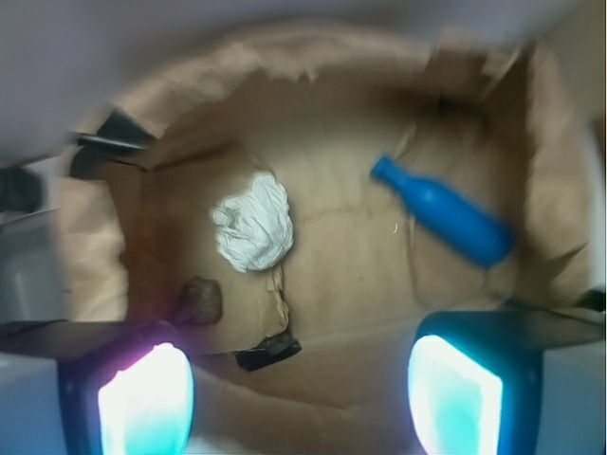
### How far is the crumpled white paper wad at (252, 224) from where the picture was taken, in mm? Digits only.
198

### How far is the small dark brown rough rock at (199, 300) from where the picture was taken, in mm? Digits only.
228

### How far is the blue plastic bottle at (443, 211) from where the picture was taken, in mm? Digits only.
211

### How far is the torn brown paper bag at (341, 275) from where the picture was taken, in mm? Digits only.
239

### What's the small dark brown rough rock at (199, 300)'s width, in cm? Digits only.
3.1

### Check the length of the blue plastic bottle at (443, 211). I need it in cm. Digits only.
10.8

